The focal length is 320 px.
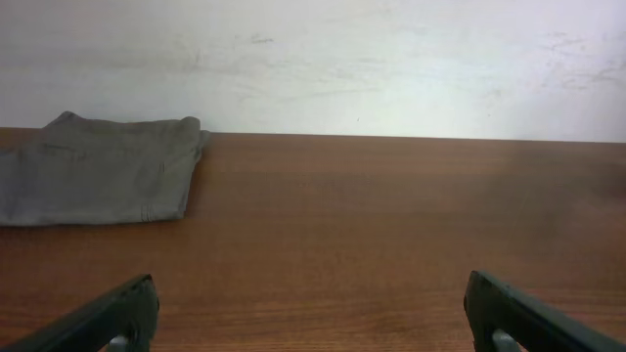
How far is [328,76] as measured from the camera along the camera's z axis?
1.917 ft

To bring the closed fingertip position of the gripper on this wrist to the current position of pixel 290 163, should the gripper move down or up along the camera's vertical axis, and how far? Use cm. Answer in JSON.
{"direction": "up", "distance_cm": 5.5}

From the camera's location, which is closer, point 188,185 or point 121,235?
point 121,235

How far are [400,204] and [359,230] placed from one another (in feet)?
0.287

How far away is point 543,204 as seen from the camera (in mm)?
461

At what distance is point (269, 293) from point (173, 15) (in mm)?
482

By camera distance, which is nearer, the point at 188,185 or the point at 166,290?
the point at 166,290

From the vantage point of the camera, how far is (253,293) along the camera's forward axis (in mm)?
302

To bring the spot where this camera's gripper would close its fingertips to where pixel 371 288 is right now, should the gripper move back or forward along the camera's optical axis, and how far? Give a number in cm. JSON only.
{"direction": "forward", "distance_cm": 21.9}

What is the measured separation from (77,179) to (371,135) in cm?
49.4

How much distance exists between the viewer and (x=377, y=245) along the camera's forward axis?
1.211 ft

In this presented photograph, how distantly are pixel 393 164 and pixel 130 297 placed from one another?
0.499m

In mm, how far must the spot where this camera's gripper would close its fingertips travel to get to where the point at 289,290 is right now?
227

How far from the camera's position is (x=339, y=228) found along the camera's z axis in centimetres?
39.2

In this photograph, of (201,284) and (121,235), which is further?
(121,235)

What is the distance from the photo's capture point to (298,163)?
1.734 ft

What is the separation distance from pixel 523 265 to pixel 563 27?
473 millimetres

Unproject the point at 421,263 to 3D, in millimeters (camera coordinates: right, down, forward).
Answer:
(117, 95, 348)

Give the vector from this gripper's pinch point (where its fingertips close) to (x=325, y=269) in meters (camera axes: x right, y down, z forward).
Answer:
(0.012, 0.064, 0.238)

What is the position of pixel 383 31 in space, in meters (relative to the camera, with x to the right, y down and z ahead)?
(0.120, -0.253, 0.551)

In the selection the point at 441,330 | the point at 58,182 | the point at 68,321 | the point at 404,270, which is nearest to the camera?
the point at 68,321

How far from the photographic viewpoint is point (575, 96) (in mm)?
628

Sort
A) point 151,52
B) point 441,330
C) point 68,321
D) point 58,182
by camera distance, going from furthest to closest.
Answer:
1. point 151,52
2. point 58,182
3. point 441,330
4. point 68,321

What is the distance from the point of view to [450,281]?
1.076ft

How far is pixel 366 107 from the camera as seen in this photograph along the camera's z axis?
0.617m

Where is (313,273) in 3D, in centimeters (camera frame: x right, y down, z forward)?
(-0.1, 9.9, 32.7)

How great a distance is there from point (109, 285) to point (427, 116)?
58.1 cm
